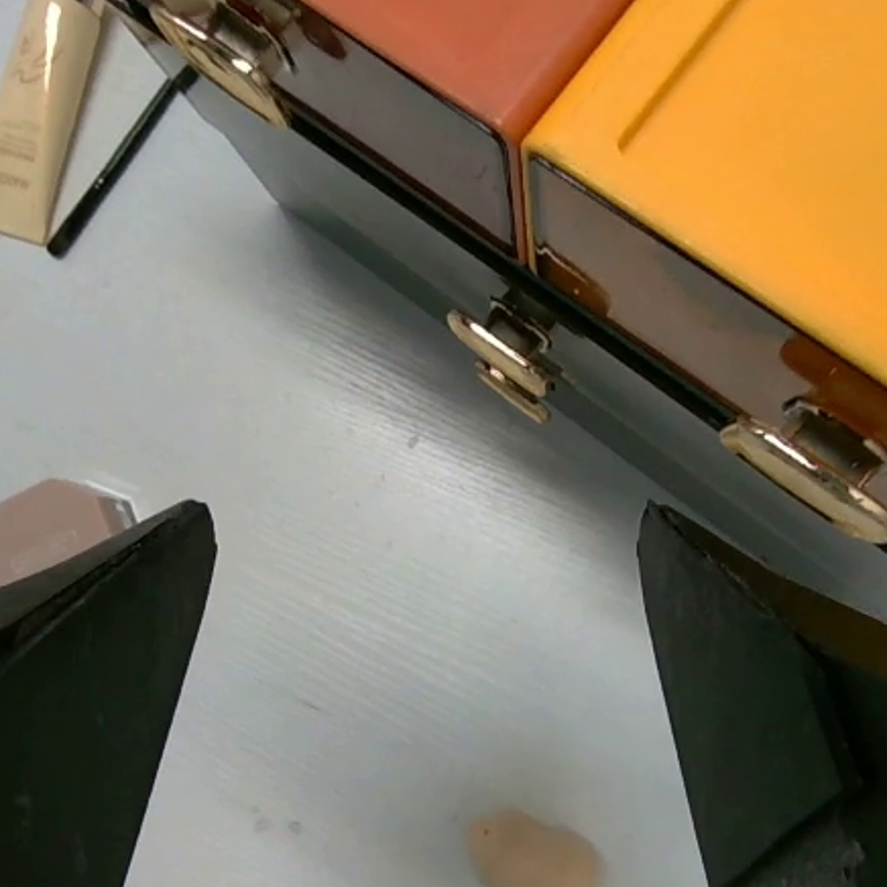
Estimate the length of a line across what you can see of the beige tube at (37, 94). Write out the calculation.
True span ≈ 3.9 cm
Edge pixels: (0, 83), (78, 106)
Apparent span = √((78 - 0)² + (106 - 83)²) = 81 px
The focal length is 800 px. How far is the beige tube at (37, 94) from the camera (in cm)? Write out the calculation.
Depth = focal length · true span / apparent span = 800 · 3.9 / 81 = 38.5 cm
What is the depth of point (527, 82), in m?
0.147
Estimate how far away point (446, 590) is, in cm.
36.4
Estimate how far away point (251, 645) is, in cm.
37.0
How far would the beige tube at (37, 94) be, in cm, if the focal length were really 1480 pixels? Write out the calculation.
Depth = focal length · true span / apparent span = 1480 · 3.9 / 81 = 71.3 cm
